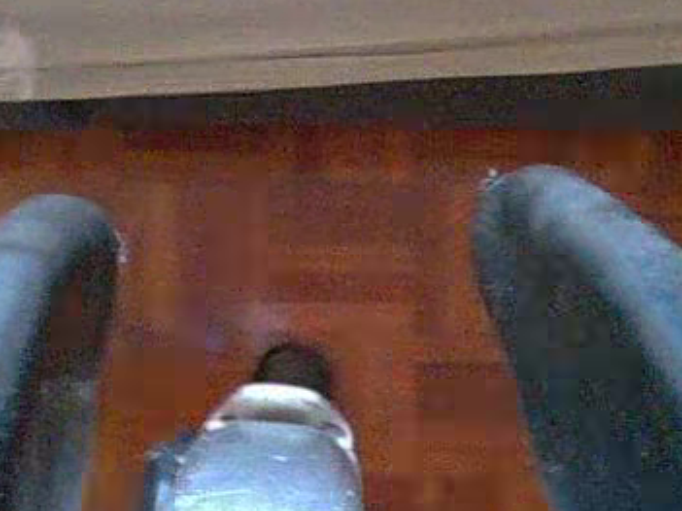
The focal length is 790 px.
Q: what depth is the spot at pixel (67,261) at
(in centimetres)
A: 7.5 centimetres
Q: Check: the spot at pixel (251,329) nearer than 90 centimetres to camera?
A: Yep
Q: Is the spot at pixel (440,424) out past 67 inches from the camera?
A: Nope
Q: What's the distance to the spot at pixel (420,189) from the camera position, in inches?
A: 26.7 inches
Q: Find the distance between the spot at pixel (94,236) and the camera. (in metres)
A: 0.086 metres
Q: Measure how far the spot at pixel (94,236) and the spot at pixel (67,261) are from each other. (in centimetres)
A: 1.2 centimetres
